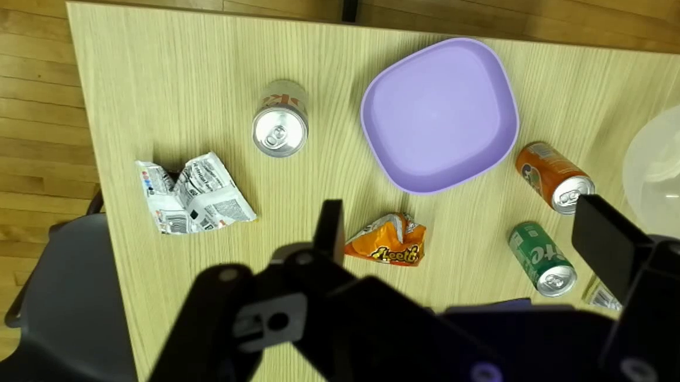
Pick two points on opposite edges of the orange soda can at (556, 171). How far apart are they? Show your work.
Actual size ≈ 5.2 cm
Opposite edges: (537, 192), (568, 160)
Size in the image = √((568 − 537)² + (192 − 160)²) = 45 px
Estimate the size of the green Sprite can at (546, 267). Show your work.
Actual size ≈ 11.2 cm
Opposite edges: (517, 224), (564, 292)
Size in the image = √((564 − 517)² + (292 − 224)²) = 83 px
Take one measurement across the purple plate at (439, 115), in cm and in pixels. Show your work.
Actual size ≈ 18.5 cm
Opposite edges: (371, 149), (509, 85)
Size in the image = √((509 − 371)² + (149 − 85)²) = 152 px
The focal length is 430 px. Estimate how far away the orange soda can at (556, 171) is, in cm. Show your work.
Depth = focal length × actual size / size in the image = 430 × 5.2 / 45 = 49.7 cm
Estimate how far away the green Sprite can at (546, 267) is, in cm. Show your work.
Depth = focal length × actual size / size in the image = 430 × 11.2 / 83 = 58.0 cm
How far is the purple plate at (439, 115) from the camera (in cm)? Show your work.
Depth = focal length × actual size / size in the image = 430 × 18.5 / 152 = 52.3 cm
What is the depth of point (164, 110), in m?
0.503
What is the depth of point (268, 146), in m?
0.425
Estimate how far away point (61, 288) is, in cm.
90.8
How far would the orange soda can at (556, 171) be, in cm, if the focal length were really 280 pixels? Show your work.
Depth = focal length × actual size / size in the image = 280 × 5.2 / 45 = 32.4 cm
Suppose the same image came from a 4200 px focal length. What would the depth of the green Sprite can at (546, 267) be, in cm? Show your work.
Depth = focal length × actual size / size in the image = 4200 × 11.2 / 83 = 566.7 cm
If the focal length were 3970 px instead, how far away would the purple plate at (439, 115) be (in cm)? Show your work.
Depth = focal length × actual size / size in the image = 3970 × 18.5 / 152 = 483.2 cm
